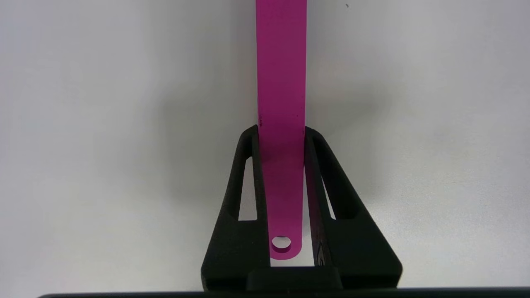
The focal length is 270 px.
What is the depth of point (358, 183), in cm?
13.3
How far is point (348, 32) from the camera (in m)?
0.12
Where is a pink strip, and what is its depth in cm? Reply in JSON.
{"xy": [280, 13], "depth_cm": 9.6}
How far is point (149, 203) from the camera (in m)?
0.14
